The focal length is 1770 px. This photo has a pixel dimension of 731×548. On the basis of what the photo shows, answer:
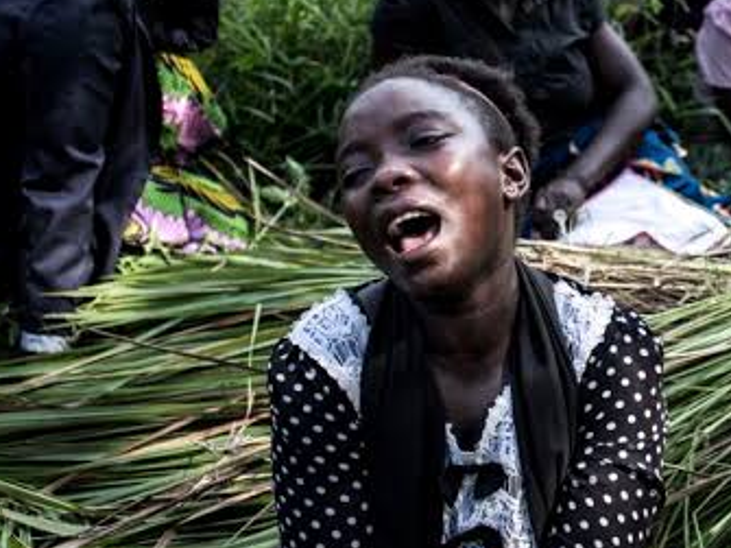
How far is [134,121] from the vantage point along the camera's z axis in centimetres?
361

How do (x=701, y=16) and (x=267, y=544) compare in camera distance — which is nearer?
(x=267, y=544)

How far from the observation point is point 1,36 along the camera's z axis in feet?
11.3

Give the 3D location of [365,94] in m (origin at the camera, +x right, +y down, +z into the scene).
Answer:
(0.00, -0.24, 2.34)

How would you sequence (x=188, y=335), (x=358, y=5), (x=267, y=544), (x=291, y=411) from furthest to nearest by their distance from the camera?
(x=358, y=5)
(x=188, y=335)
(x=267, y=544)
(x=291, y=411)

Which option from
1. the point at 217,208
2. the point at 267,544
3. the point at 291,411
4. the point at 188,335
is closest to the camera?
the point at 291,411

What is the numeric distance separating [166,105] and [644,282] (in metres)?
1.26

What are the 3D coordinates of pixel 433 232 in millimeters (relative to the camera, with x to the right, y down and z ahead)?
(86, -53, 2239)

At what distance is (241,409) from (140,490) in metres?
0.24

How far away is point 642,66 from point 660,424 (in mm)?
2624

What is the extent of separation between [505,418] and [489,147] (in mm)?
359

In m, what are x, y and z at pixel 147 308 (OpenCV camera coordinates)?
(-0.42, 0.07, 3.45)

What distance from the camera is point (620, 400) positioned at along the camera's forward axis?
2.29 m

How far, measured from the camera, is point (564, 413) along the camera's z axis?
2.28m

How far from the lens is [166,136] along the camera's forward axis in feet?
13.2

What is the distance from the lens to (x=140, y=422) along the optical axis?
3132 millimetres

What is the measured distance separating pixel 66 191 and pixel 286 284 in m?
0.46

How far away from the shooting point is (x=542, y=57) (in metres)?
4.18

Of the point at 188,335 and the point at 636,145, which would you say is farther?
the point at 636,145

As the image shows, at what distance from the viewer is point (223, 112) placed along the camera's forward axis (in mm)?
4522

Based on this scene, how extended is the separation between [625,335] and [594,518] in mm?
261

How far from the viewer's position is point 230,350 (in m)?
3.26
